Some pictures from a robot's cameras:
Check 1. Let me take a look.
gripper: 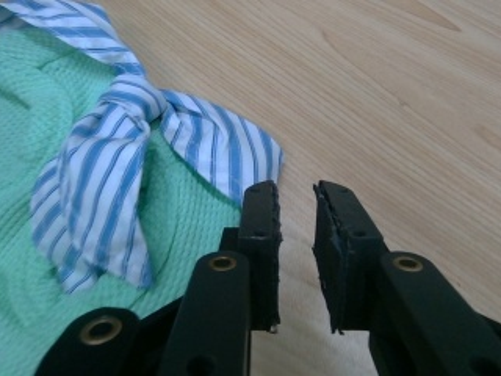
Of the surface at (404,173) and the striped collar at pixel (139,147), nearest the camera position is the striped collar at pixel (139,147).
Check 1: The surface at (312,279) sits 12.8 cm from the camera.
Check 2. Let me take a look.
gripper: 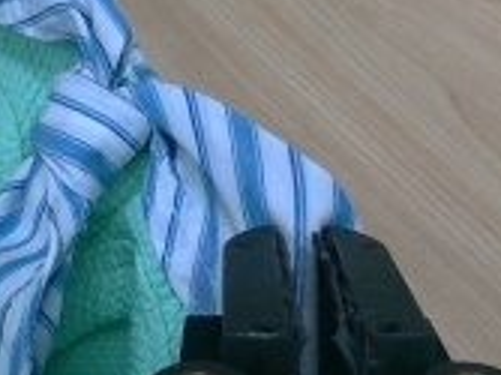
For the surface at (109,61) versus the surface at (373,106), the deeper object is the surface at (373,106).
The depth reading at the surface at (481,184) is 20.9 cm.
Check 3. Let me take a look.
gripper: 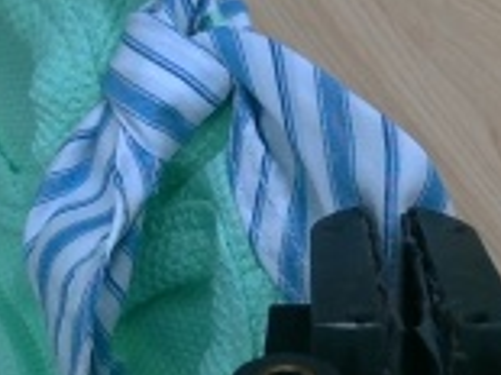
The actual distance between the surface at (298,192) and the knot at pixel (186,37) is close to 2.8 cm.
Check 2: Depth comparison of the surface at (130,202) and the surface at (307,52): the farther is the surface at (307,52).
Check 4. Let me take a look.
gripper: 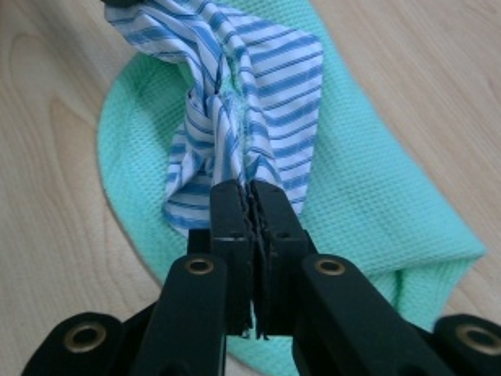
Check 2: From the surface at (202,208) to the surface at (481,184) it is 13.5 cm.
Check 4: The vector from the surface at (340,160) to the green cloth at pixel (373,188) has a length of 1.7 cm.
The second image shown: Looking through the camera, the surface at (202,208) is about 10.1 cm away.
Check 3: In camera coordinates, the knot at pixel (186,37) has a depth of 10.4 cm.
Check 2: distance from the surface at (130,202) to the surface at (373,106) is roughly 13.7 cm
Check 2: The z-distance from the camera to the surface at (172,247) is 9.9 cm.
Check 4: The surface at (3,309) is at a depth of 11.7 cm.
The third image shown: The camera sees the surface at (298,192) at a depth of 9.8 cm.
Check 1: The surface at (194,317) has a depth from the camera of 5.4 cm.
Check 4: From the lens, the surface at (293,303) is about 7.7 cm away.
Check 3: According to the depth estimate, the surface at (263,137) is 10.1 cm from the camera.
